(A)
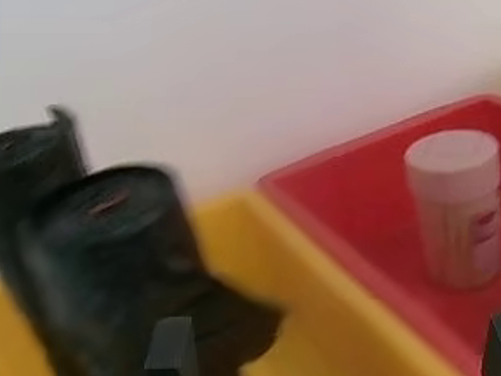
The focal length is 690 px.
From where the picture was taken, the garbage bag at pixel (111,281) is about 18.6 centimetres away.
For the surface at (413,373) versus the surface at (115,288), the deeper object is the surface at (413,373).
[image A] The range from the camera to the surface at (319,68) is 47.6 centimetres.
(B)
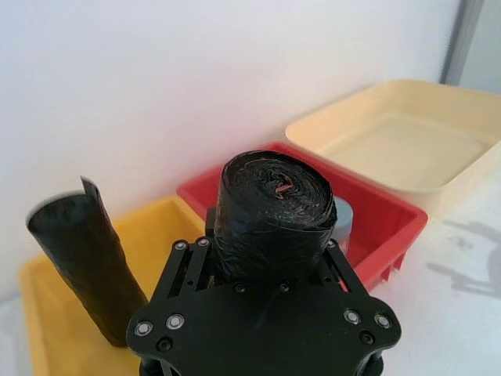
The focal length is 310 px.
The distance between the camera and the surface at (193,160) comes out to 45.9 centimetres.
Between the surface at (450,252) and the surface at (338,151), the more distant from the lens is the surface at (338,151).
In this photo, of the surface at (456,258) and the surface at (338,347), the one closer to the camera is the surface at (338,347).
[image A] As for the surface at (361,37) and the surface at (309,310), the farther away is the surface at (361,37).
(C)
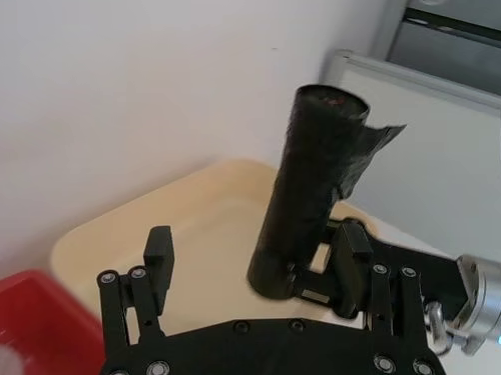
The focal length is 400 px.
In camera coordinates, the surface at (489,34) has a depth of 88.9 centimetres.
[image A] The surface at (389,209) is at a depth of 46.3 centimetres.
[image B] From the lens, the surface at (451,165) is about 50.4 centimetres away.
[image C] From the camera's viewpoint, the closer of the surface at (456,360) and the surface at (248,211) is the surface at (456,360).
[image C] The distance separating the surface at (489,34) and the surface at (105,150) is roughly 88.4 centimetres.
